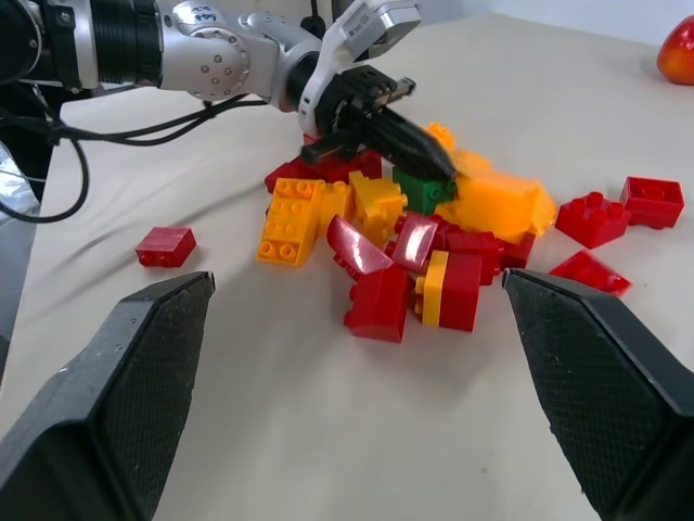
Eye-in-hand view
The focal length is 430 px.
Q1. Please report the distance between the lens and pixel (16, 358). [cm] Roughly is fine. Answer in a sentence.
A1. Pixel (16, 358) sits 25 cm from the camera.

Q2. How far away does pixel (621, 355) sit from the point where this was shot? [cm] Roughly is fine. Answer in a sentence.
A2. The depth of pixel (621, 355) is 6 cm.

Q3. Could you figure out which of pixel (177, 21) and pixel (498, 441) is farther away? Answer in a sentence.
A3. Measured from the camera, the farther of pixel (177, 21) and pixel (498, 441) is pixel (177, 21).

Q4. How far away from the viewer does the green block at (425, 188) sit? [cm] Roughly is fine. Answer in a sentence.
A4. The green block at (425, 188) is at a depth of 28 cm.

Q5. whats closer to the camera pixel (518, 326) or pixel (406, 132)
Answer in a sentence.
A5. Pixel (518, 326) and pixel (406, 132) differ in depth, and the closer of them is pixel (518, 326).

